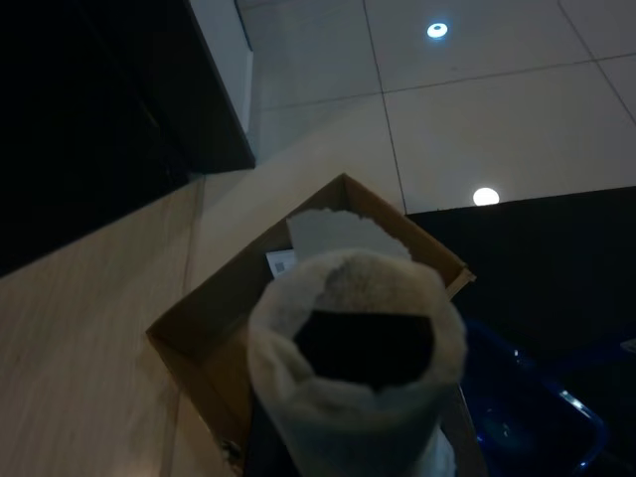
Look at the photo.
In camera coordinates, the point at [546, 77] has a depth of ninety-one centimetres.
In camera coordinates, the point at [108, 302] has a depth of eighty centimetres.
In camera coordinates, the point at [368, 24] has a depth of one hundred eleven centimetres.
